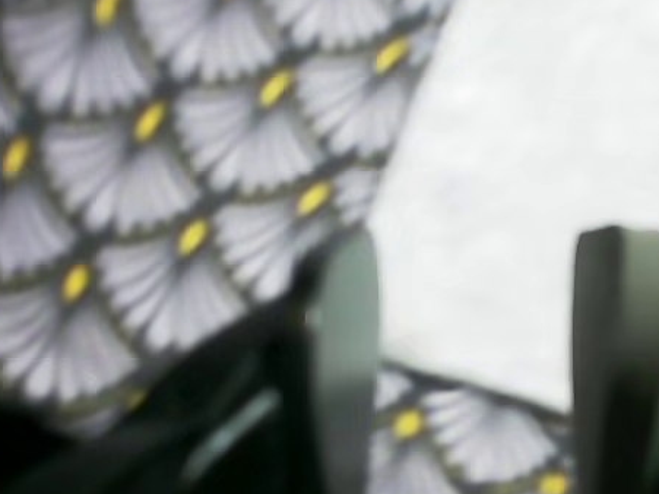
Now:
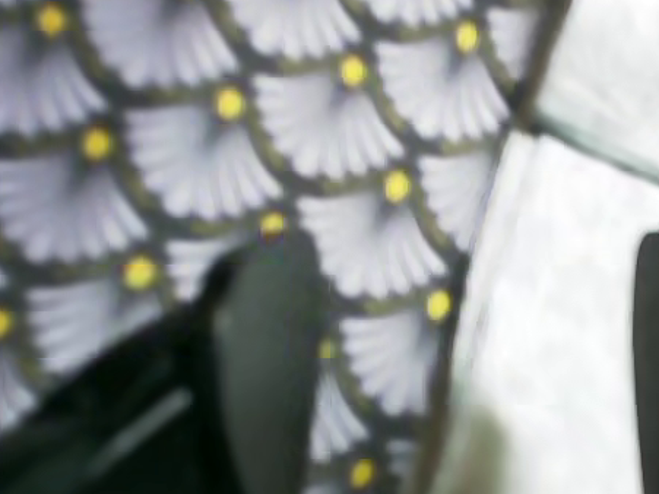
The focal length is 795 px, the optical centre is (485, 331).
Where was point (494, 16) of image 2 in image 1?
out of view
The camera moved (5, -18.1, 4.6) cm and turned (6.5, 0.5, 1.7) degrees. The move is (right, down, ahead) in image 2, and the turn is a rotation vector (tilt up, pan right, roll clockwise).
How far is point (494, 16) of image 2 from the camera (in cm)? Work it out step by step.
Same point in image 1: out of view, so can't triangulate
Depth by eye ≈ 18.8 cm
